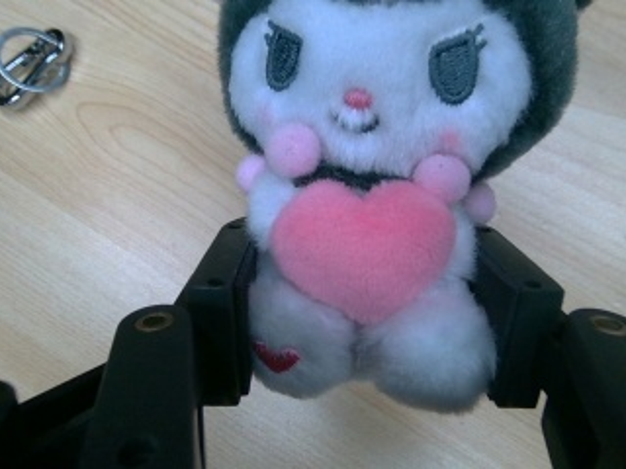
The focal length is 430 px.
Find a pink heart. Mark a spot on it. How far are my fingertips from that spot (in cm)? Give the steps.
Where the fingertips would meet: pixel (353, 259), depth ≈ 11.2 cm
Pink heart: pixel (362, 247), depth ≈ 6.9 cm
Ahead = object depth − fingertip depth = 6.9 − 11.2 = -4.3 cm
Right of the fingertips ≈ -0.2 cm
Down from the fingertips ≈ -0.4 cm
Total distance = √(ahead² + right² + down²) = √((-4.3)² + (-0.2)² + (-0.4)²) = 4.3 cm
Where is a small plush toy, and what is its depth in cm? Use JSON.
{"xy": [394, 94], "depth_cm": 6.8}
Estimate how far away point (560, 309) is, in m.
0.073
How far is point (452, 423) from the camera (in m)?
0.178
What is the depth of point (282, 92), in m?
0.072
